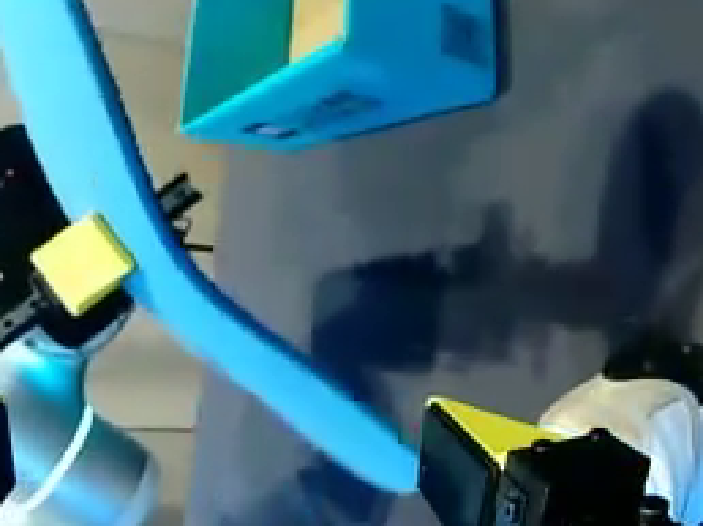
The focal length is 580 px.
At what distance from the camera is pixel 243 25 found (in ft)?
2.23

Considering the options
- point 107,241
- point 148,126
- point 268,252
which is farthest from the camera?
point 148,126

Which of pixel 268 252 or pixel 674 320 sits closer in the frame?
pixel 674 320

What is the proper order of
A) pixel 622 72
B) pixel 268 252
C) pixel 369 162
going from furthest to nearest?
pixel 268 252, pixel 369 162, pixel 622 72

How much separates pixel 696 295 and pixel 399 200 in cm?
29.3

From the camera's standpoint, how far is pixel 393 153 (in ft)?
1.73

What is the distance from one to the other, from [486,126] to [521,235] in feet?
0.30

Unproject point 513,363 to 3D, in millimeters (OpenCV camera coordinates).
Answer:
(116, 72, 392)

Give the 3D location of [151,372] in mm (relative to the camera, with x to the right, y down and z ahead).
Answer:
(-662, 381, 1837)

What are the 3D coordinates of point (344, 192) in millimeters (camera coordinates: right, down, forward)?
(-7, -73, 597)

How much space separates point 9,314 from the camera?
0.22 m

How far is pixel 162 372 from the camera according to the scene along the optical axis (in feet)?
6.10

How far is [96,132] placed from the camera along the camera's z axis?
0.448ft

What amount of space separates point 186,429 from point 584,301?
1.99 meters

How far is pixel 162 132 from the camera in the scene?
1.68 metres

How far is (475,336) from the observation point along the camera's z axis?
42.8cm

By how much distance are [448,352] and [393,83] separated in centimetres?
21.0

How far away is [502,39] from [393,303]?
0.24 m

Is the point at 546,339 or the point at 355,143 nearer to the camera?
the point at 546,339

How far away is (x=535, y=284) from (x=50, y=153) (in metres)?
0.32

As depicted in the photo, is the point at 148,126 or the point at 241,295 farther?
the point at 148,126

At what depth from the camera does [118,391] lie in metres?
1.83

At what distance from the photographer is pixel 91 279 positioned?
0.560 ft
